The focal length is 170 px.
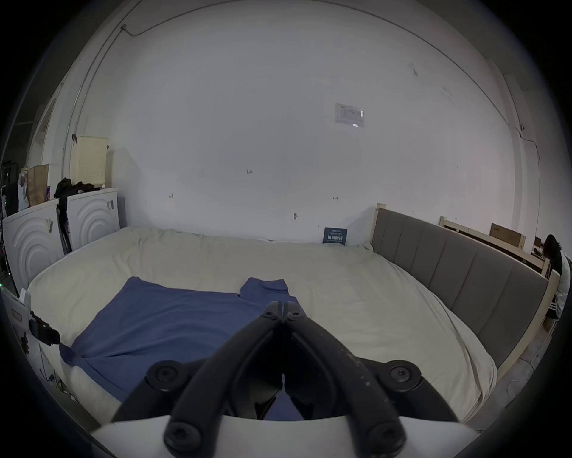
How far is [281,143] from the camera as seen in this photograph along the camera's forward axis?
1.041 metres

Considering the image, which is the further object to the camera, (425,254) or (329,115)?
(329,115)

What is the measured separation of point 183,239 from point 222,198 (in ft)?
1.300

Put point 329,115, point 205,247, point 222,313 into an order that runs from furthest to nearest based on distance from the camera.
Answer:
point 329,115 → point 205,247 → point 222,313

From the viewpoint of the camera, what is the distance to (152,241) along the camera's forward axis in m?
0.838

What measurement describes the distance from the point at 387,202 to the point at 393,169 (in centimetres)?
27.3

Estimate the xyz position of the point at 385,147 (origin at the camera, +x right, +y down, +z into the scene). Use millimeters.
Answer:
(750, -619, 1044)

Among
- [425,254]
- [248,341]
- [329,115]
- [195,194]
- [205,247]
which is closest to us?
[248,341]

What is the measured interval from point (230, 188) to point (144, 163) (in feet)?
2.796

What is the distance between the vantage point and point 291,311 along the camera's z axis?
0.094 metres

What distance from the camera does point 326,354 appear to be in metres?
0.054

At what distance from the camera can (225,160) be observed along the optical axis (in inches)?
41.70

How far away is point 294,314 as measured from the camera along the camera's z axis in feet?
0.295

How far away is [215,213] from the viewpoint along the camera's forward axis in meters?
1.146

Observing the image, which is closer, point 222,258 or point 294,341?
point 294,341

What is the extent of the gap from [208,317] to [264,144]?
1040 millimetres

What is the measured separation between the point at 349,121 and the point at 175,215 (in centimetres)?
148.8

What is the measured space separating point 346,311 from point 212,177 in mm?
1124

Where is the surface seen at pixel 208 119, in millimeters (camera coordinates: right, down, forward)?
(-563, -800, 974)

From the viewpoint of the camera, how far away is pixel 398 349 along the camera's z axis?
31.6cm

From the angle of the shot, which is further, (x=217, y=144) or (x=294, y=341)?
(x=217, y=144)

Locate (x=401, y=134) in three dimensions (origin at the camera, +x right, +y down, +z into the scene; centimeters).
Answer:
(93.0, -76.7, 100.9)

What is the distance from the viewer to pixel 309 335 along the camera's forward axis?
68mm
